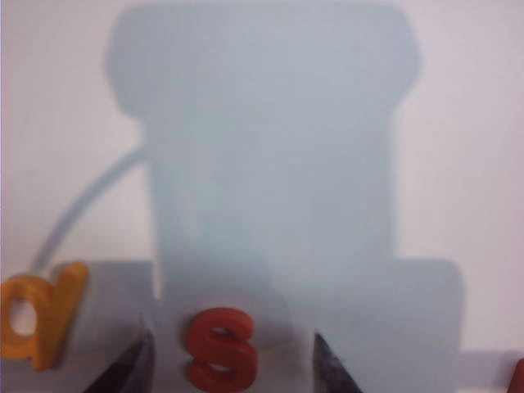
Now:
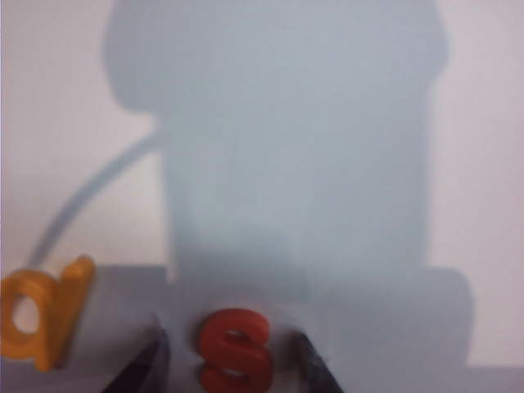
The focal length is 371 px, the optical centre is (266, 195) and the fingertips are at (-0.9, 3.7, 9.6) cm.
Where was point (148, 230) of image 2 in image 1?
[137, 236]
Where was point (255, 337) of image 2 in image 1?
[240, 334]
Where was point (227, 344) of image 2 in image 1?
[213, 340]
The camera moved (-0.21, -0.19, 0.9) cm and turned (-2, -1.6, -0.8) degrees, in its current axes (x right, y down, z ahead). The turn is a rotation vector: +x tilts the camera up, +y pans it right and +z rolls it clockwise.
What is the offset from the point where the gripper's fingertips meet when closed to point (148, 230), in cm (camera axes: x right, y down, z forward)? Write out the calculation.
Match in image 1: (137, 236)
Lens distortion: small
Corrected for the turn = (137, 236) rotated by (2, 1.6, 0.8) degrees = (148, 221)
Parallax in y = 221 - 230 = -9 px, too small to triangulate
Depth ≈ 9.6 cm
Right of the camera = (x - centre x) * depth / focal length = (148 - 266) * 9.6 / 371 = -3.1 cm
Down from the camera = (y - centre y) * depth / focal length = (230 - 195) * 9.6 / 371 = 0.9 cm
From the fingertips = (right, down, depth) - fingertips = (-3.1, 0.9, 9.6) - (-0.9, 3.7, 9.6) = (-2.2, -2.8, 0.0) cm
Between the fingers? no
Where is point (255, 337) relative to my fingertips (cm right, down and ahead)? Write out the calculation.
Match in image 1: (240, 334)
Lens distortion: small
Corrected for the turn = (240, 334) rotated by (2, 1.6, 0.8) degrees = (249, 319)
Parallax in y = 319 - 337 = -18 px
Pixels from centre = 319 - 195 = 124 px
Depth = (focal length * move down - pixels from centre * move ahead) / parallax = (371 * (-0.19) - 124 * 0.9) / (-18) = (-70.49 - 111.6) / (-18) = -182.09 / (-18) = 10.1 cm
Right of the camera = (x - centre x) * depth / focal length = (255 - 266) * 10.1 / 371 = -0.3 cm
Down from the camera = (y - centre y) * depth / focal length = (337 - 195) * 10.1 / 371 = 3.9 cm
From the fingertips = (right, down, depth) - fingertips = (-0.3, 3.9, 10.1) - (-0.9, 3.7, 9.6) = (0.6, 0.2, 0.5) cm
Between the fingers? yes
